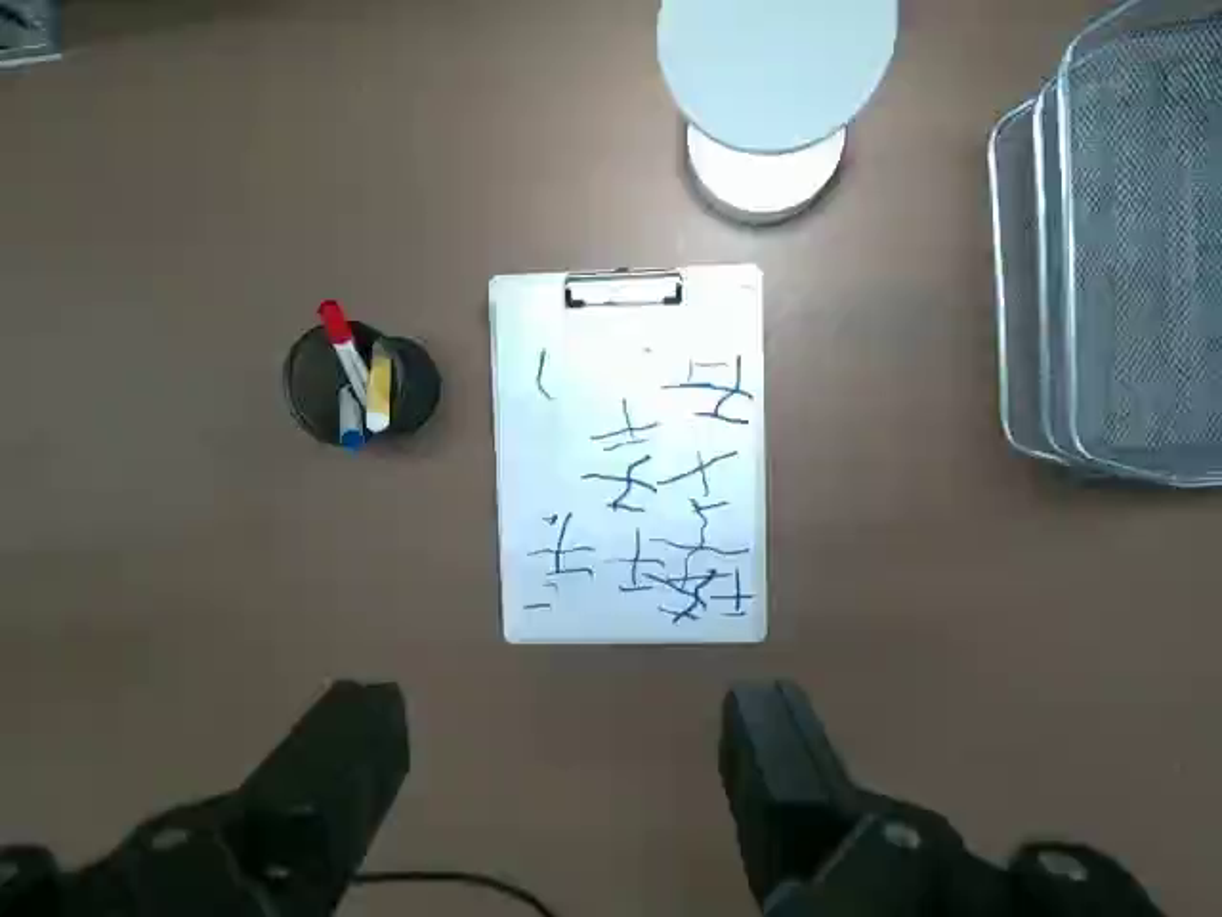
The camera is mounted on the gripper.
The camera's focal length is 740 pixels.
From the image, estimate how long the paper really is.
A. 0.190 m B. 0.309 m
Answer: B
Ignore everything else; how wide is the paper?
A. 0.331 m B. 0.220 m C. 0.498 m
Answer: B
Tell me which of the metal clip and the white desk lamp sits nearer to the lens.
A. the metal clip B. the white desk lamp
Answer: B
How far from the camera would you say the blue pen is?
A. 0.506 m B. 1.080 m C. 0.739 m
Answer: A
